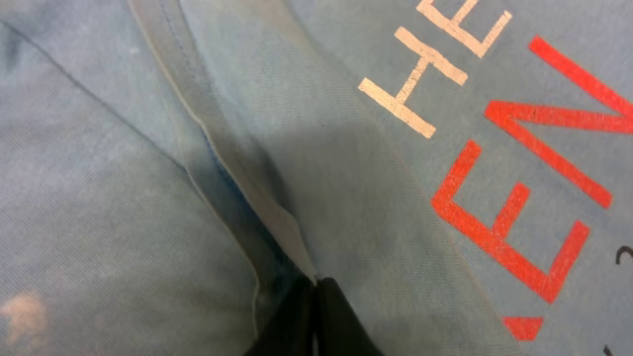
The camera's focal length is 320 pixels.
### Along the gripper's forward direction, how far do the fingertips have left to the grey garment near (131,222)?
1.7 cm

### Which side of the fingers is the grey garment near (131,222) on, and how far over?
left: 6.0 cm

